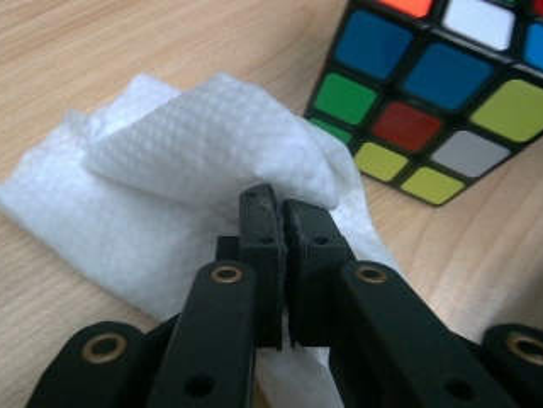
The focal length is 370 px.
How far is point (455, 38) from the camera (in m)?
0.078
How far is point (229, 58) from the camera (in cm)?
14.3
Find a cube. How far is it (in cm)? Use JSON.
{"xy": [455, 77], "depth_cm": 8.4}
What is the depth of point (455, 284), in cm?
11.6
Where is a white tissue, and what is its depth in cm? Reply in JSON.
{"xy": [124, 189], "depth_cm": 10.7}
